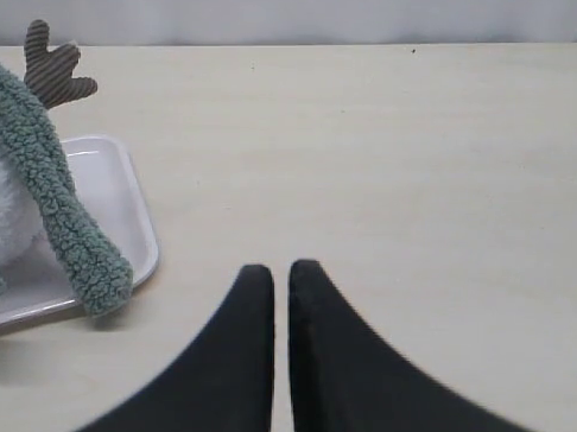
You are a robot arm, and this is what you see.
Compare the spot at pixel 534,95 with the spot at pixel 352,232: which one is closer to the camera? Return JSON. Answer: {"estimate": "spot at pixel 352,232"}
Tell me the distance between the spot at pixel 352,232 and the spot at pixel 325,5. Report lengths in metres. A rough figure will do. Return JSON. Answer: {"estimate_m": 0.36}
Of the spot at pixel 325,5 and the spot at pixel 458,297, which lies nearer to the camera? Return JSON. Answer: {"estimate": "spot at pixel 458,297"}
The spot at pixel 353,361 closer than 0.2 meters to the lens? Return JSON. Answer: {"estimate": true}
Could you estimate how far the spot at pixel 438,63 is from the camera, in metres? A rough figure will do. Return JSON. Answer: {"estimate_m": 0.65}
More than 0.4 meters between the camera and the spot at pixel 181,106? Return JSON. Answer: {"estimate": true}
